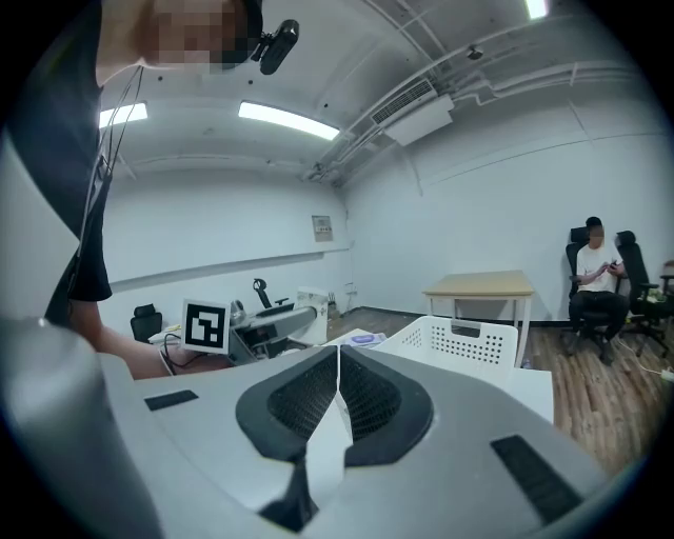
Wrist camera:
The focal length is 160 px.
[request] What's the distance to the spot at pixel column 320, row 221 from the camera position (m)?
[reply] 3.284 m
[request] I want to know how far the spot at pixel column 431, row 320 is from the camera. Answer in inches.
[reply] 16.2 in
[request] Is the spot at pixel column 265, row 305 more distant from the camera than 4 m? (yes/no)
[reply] no
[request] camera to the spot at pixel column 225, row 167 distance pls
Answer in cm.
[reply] 219.8 cm
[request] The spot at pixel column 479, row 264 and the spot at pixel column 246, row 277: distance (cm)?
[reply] 354.2 cm
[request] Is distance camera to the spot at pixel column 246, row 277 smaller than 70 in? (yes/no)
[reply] no
